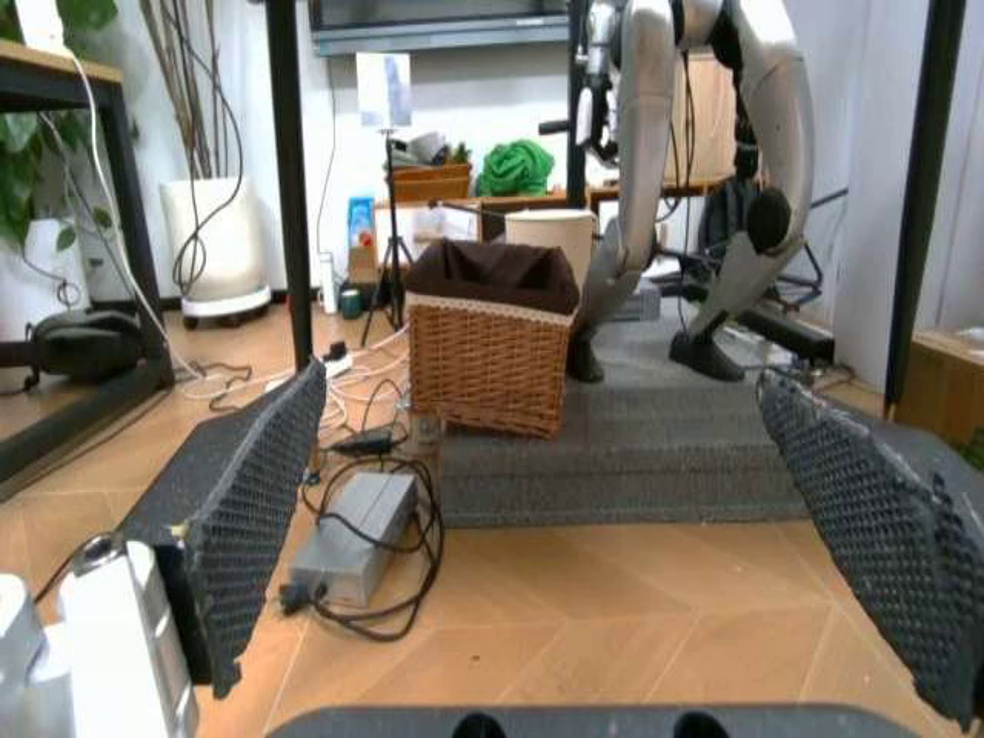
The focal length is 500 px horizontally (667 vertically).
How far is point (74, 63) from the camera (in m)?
1.301
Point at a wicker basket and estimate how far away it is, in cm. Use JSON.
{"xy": [486, 360], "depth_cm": 92.6}
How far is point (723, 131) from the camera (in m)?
2.206
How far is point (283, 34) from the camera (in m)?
0.825
